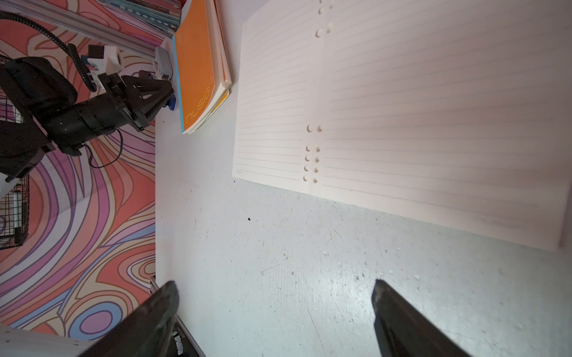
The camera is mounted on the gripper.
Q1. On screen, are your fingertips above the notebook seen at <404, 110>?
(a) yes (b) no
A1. b

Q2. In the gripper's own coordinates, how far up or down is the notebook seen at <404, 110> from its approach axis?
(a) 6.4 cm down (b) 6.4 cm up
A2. b

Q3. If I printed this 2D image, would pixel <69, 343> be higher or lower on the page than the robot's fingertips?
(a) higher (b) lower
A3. b

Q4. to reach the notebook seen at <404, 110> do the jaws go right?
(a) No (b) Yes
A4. b

